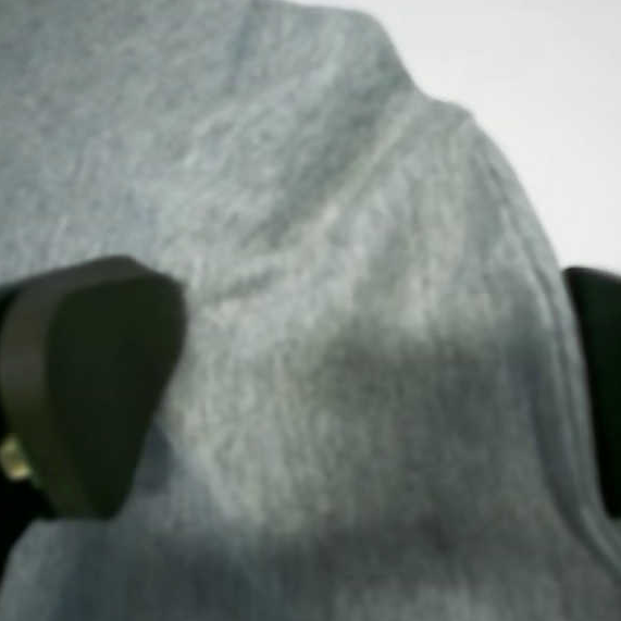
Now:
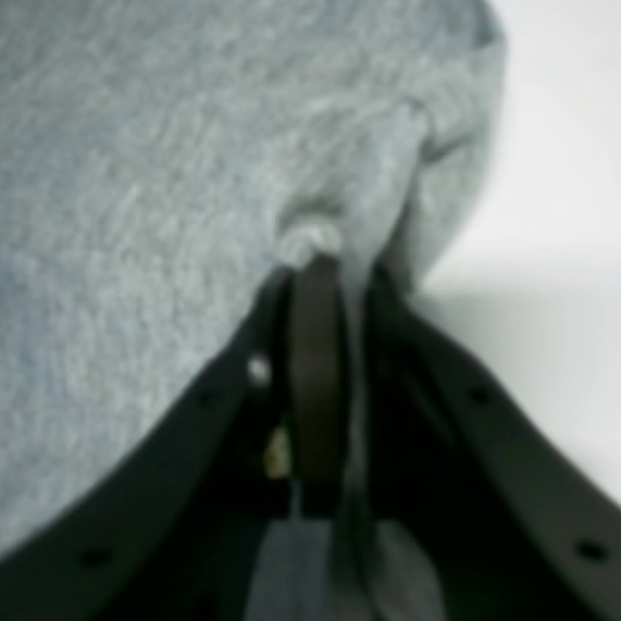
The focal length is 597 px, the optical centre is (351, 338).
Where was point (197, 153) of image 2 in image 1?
[118, 179]
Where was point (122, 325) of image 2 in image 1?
hidden
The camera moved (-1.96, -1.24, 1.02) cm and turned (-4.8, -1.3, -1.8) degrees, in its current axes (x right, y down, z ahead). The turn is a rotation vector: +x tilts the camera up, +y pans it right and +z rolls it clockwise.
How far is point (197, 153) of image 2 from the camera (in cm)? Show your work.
In image 1: (118, 179)
Lens distortion: small
Corrected for the turn = (118, 179) rotated by (4.8, 1.3, 1.8) degrees = (133, 118)
Shift in x = 133 - 197 = -64 px
Pixels from centre = 133 - 351 = -218 px
Depth = (focal length × move right - pixels from centre × move ahead) / shift = (597 × (-1.96) - (-218) × 1.02) / (-64) = (-1170.12 - (-222.36)) / (-64) = -947.76 / (-64) = 14.8 cm
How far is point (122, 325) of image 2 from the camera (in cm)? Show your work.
In image 1: hidden, so can't triangulate
Depth ≈ 14.1 cm
